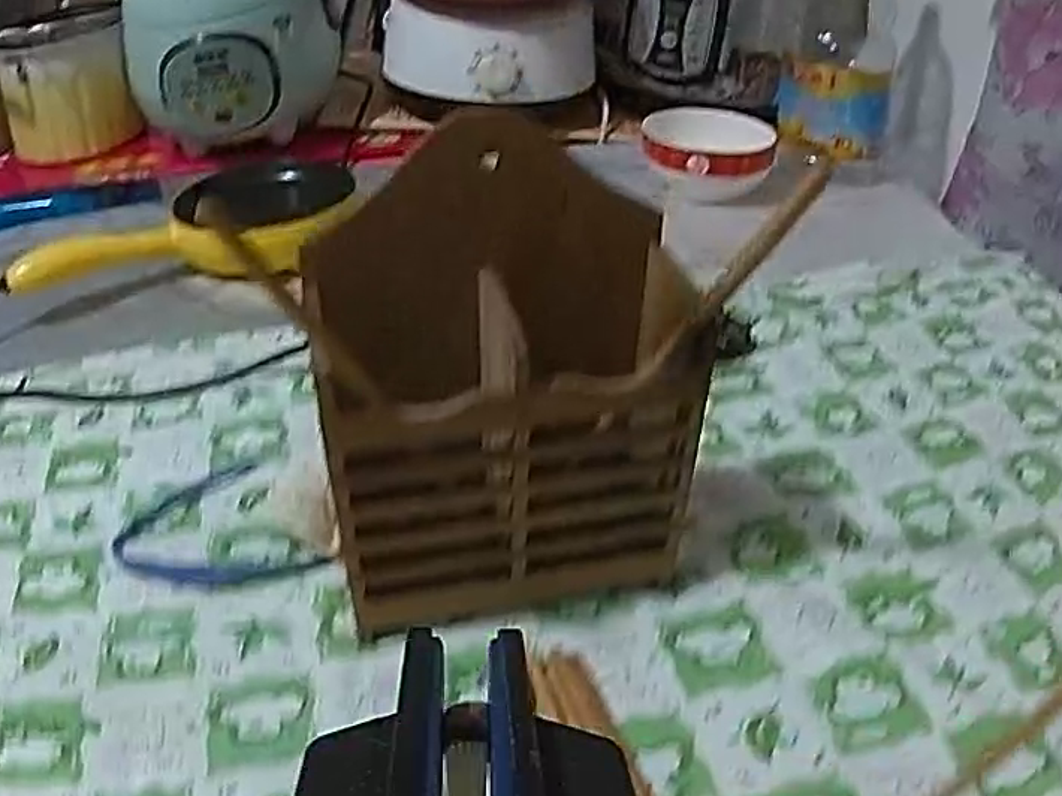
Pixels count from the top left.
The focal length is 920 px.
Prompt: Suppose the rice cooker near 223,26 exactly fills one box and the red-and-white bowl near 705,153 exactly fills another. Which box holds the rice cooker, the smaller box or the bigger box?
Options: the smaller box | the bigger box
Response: the bigger box

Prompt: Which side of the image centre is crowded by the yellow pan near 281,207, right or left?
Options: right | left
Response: left

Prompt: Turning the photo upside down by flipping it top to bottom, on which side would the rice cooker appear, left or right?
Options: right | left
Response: left

